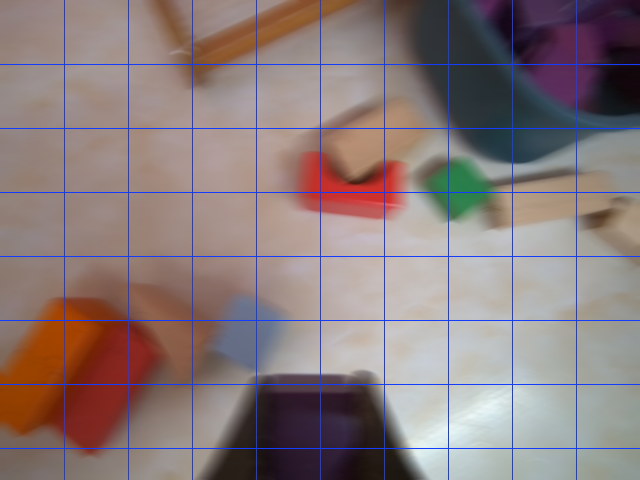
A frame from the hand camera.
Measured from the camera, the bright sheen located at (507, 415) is 0.17 m away.
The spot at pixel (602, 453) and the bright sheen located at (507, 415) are 0.06 m apart.
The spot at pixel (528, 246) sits 0.19 m from the camera.
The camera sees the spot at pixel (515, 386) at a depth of 0.17 m.
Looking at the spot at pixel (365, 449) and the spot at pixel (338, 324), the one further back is the spot at pixel (338, 324).
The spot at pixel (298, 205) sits 0.19 m from the camera.
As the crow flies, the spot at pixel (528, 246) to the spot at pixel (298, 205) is 0.16 m.
